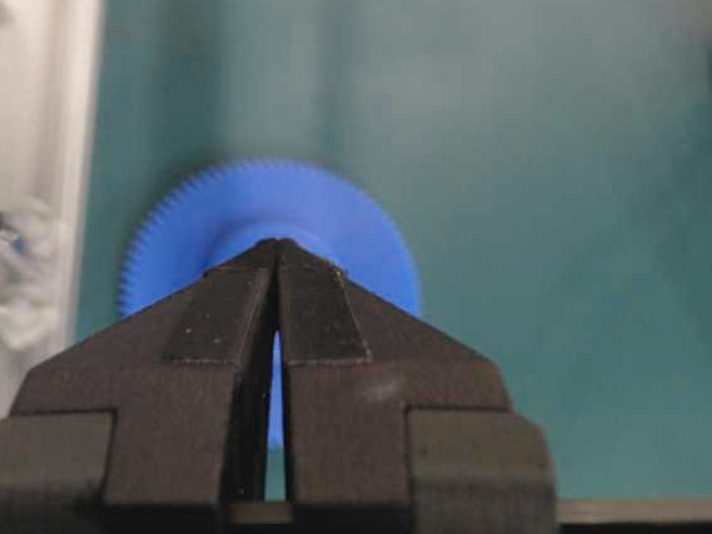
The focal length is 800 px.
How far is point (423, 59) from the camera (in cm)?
40.6
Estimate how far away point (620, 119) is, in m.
0.407
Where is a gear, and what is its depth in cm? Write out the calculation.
Position in the image: (188, 229)
Opposite edges: (134, 239), (401, 237)
Apparent size = √((401 − 134)² + (239 − 237)²) = 267 px
Physical size ≈ 11.6 cm
Distance = focal length × physical size ÷ apparent size = 800 × 11.6 ÷ 267 = 34.8 cm
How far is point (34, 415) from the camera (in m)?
0.090
